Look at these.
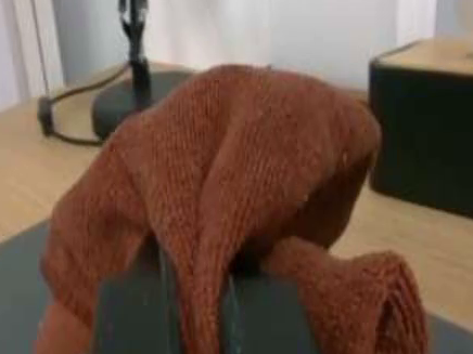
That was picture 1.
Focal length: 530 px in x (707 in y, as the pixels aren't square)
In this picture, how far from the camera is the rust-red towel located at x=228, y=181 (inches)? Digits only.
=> 5.1
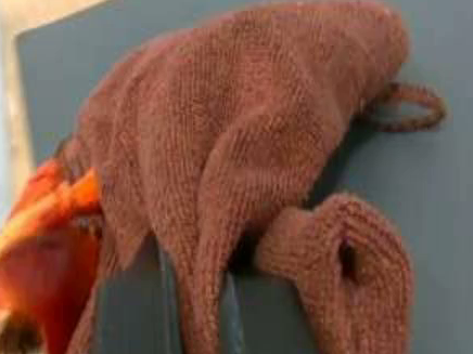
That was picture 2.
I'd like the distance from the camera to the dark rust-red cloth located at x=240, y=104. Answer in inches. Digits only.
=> 5.9
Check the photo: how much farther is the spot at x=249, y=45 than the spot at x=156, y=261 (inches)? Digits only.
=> 1.7
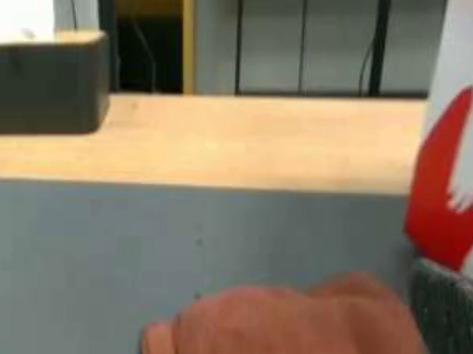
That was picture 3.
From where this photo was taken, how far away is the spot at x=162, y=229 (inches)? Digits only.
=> 16.8
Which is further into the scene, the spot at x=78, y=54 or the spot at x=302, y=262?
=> spot at x=78, y=54
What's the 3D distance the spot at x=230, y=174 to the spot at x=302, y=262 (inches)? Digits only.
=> 5.6
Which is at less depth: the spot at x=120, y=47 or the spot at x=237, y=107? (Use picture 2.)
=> spot at x=237, y=107
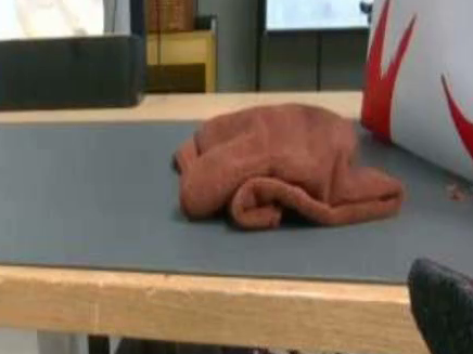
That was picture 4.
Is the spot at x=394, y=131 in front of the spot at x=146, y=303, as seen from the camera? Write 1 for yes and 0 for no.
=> 0
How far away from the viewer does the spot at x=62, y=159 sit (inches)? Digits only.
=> 20.2
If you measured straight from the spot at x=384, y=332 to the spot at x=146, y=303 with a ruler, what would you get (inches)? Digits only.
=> 5.1
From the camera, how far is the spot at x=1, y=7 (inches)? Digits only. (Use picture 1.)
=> 36.6
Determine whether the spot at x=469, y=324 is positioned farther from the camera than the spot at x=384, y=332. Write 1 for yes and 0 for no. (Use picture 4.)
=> 0
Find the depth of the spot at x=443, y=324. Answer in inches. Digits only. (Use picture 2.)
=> 6.0
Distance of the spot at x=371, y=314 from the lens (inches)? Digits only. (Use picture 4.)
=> 11.5
